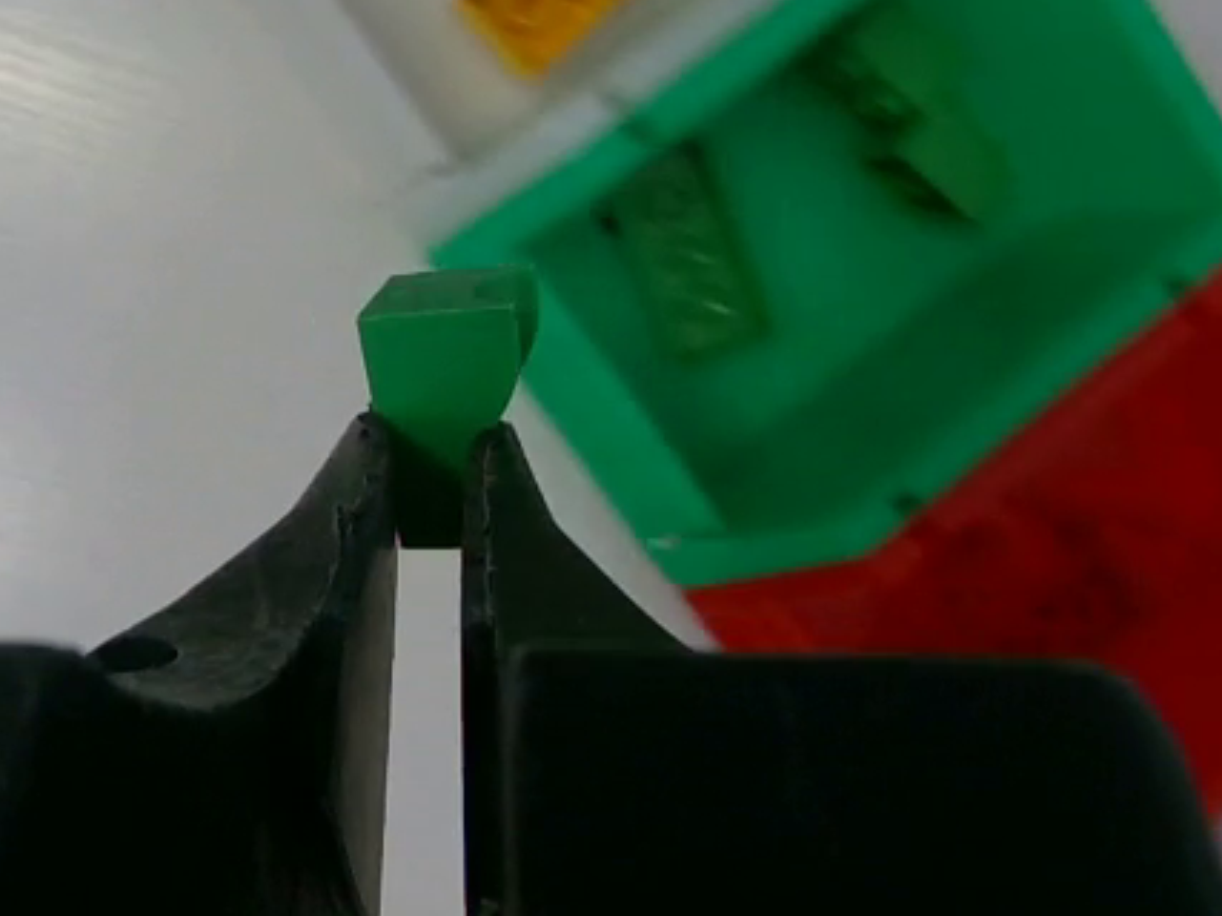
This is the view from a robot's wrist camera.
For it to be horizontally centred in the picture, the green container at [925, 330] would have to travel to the left.
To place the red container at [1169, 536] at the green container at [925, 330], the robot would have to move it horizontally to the left in the image.
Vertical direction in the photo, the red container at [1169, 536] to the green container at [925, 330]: up.
